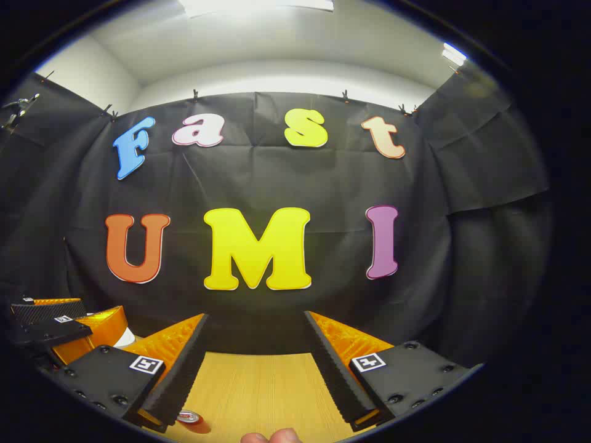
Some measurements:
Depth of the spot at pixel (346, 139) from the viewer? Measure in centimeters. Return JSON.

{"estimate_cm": 86}

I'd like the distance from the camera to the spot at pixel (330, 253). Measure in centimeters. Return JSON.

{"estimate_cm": 66}

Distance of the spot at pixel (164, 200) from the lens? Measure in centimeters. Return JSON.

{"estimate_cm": 59}

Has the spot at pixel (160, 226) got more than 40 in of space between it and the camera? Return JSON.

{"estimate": false}

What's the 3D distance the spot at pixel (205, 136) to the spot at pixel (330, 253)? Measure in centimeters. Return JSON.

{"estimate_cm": 73}

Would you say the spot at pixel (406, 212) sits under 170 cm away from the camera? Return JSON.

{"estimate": true}

